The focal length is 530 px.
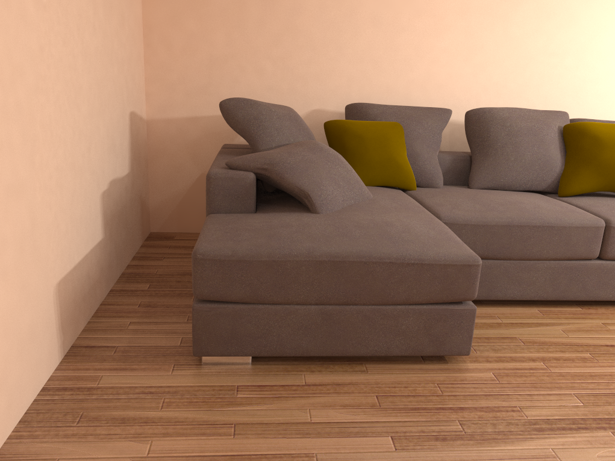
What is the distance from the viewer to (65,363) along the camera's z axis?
234 cm

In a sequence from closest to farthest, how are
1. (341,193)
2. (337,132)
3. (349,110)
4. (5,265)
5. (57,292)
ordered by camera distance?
1. (5,265)
2. (57,292)
3. (341,193)
4. (337,132)
5. (349,110)

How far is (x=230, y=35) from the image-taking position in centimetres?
395

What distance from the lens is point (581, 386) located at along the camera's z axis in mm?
2353

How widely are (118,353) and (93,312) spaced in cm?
49

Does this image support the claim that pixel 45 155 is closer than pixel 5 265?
No

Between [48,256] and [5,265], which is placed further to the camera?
[48,256]

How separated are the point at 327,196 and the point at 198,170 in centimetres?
175

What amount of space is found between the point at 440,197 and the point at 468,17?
1608 mm

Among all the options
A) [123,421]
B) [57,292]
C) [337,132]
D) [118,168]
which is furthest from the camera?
[337,132]

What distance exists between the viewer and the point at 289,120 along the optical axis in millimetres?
3449

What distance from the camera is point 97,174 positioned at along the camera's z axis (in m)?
2.85

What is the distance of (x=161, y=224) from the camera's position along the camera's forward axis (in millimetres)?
4294

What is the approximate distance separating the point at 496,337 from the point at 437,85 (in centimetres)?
220

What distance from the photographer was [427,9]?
4.01 m

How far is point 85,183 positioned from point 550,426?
7.69 feet

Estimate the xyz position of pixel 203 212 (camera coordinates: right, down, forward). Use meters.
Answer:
(-0.84, -0.15, 4.30)

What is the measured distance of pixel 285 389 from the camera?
222 centimetres

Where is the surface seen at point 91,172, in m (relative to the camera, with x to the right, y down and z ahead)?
(-1.11, -0.30, 2.75)

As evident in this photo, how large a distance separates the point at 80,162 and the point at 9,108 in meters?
0.75

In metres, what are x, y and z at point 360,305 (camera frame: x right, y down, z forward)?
(0.23, 0.33, 2.35)

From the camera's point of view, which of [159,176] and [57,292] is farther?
[159,176]

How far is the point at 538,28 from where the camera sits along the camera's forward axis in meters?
4.12
